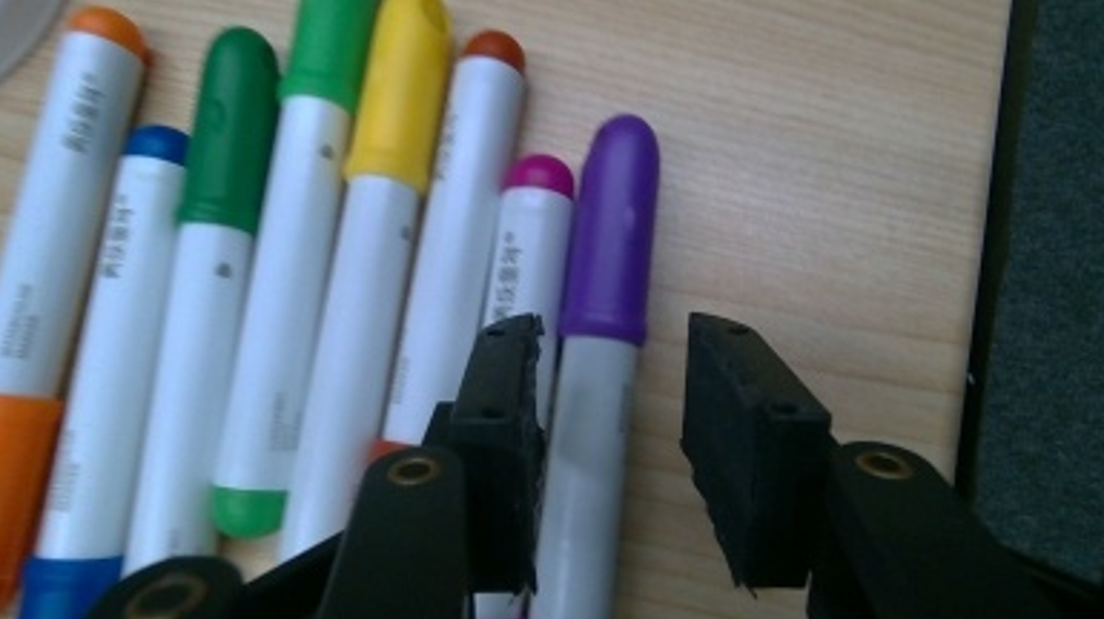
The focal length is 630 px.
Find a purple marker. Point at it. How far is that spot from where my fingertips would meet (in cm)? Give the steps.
Where the fingertips would meet: pixel (610, 357), depth ~ 11.2 cm
Purple marker: pixel (600, 325), depth ~ 11.9 cm
Ahead = object depth - fingertip depth = 11.9 - 11.2 = 0.7 cm
Right of the fingertips ~ -0.1 cm
Down from the fingertips ~ -0.6 cm
Straight-line distance = sqrt(ahead**2 + right**2 + down**2) = sqrt(0.7**2 + (-0.1)**2 + (-0.6)**2) = 0.9 cm
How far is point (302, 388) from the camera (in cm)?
12.3
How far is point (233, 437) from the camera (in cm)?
12.0
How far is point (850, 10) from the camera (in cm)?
14.4
